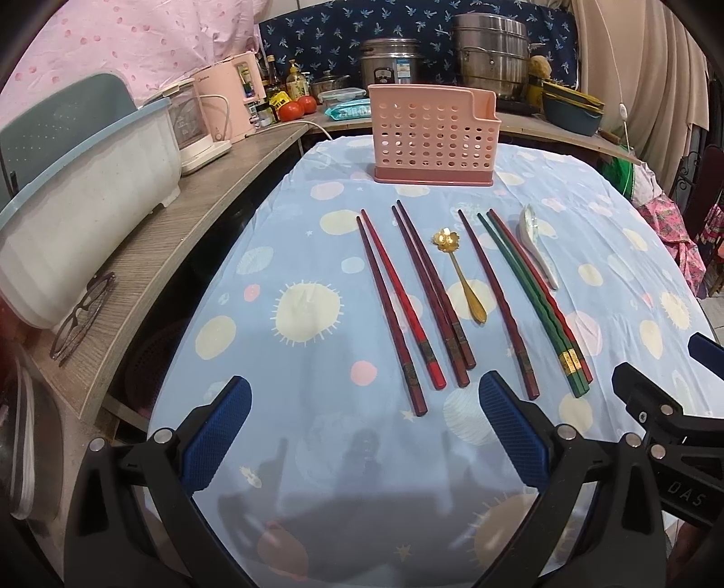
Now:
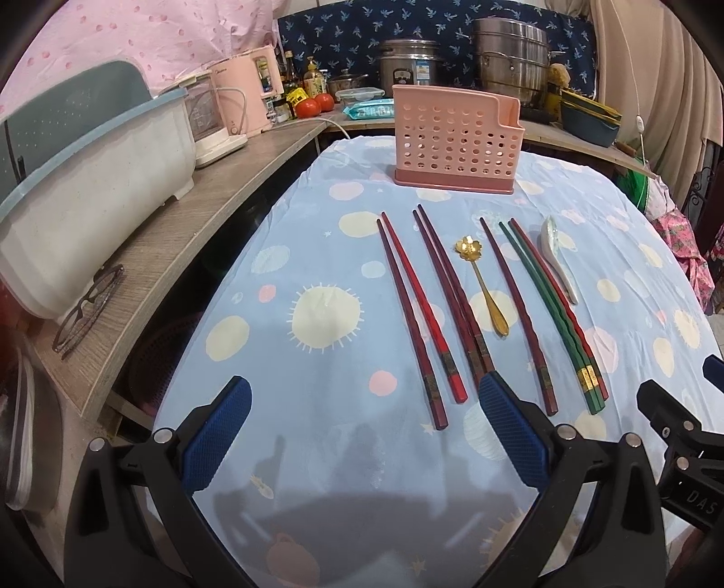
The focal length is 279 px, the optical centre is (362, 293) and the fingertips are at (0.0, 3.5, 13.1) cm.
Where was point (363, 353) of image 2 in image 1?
[344, 344]
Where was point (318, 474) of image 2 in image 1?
[305, 464]
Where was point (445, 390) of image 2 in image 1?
[424, 377]
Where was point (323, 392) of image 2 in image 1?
[307, 384]
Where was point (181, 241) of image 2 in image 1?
[170, 246]
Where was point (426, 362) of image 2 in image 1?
[404, 351]
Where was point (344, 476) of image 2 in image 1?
[331, 465]
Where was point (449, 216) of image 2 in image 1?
[427, 210]
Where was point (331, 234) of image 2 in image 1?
[312, 233]
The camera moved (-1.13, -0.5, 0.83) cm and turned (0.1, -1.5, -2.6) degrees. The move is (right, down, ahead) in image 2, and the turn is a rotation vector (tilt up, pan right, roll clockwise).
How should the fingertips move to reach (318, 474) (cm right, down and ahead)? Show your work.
Same point in image 1: (305, 464)
Lens distortion: too large to triangulate
Depth by eye ≈ 14.8 cm
Right of the camera ≈ -2.8 cm
Down from the camera ≈ 11.5 cm
From the fingertips = (right, down, depth) - fingertips = (-2.8, 11.5, 14.8) - (0.0, 3.5, 13.1) = (-2.8, 8.0, 1.7) cm
Between the fingers? no
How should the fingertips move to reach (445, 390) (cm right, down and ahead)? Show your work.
Same point in image 1: (424, 377)
Lens distortion: too large to triangulate
Depth by eye ≈ 18.0 cm
Right of the camera ≈ 5.8 cm
Down from the camera ≈ 6.7 cm
From the fingertips = (right, down, depth) - fingertips = (5.8, 6.7, 18.0) - (0.0, 3.5, 13.1) = (5.8, 3.2, 4.9) cm
Between the fingers? no
